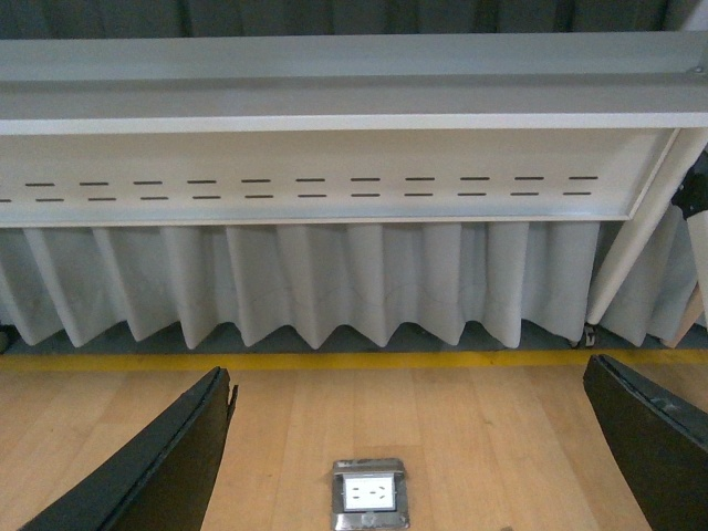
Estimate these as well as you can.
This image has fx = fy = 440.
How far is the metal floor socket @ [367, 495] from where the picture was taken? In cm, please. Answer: 66.0 cm
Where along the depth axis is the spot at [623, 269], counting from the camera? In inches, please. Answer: 31.2 in
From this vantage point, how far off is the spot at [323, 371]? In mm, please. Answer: 916 mm
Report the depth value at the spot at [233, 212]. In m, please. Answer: 0.774 m
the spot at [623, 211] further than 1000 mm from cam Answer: Nope
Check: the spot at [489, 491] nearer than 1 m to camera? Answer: Yep
